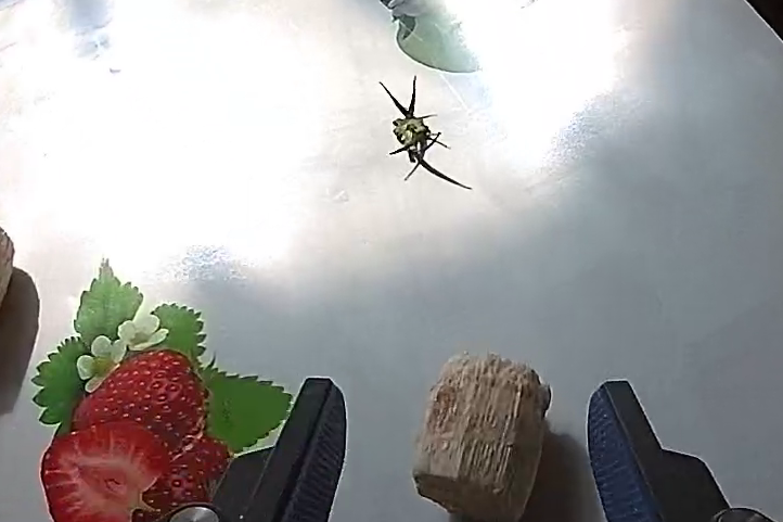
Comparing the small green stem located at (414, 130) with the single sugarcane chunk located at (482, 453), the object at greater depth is the small green stem.
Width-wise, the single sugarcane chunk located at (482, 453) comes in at 2.5 centimetres.
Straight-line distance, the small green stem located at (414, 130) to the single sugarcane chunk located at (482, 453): 11.4 centimetres.
